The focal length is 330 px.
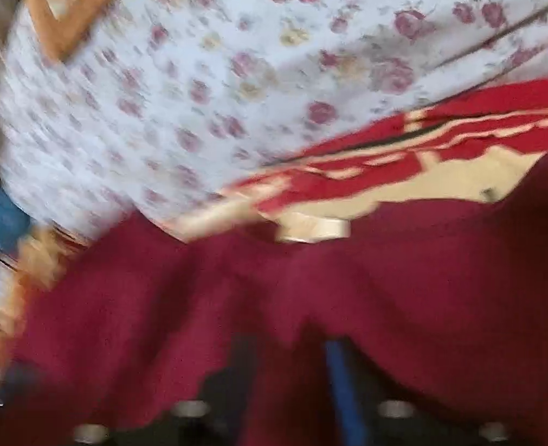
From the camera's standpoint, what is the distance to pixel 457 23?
18.9cm

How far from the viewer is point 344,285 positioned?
0.454 feet

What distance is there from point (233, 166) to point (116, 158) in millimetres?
210

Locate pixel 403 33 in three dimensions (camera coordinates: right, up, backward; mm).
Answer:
(96, 148, -212)

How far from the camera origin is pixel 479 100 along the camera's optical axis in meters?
0.21

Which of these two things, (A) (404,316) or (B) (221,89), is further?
(B) (221,89)

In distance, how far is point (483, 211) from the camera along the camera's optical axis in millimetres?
133

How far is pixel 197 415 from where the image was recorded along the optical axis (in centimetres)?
7.4

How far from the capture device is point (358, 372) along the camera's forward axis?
0.290 ft

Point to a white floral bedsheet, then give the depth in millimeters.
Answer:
[301, 25], 257 millimeters

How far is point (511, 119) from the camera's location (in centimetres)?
18.5

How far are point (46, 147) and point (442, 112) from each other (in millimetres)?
692

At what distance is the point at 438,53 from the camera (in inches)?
8.40

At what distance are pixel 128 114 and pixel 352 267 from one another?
38.6cm

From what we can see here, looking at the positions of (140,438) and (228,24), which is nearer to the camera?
(140,438)

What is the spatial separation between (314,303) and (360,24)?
0.22 m

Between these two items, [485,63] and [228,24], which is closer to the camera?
[485,63]

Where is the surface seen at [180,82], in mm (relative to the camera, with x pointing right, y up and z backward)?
(-105, 161, -343)

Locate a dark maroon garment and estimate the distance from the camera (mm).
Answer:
[409, 302], 121 mm
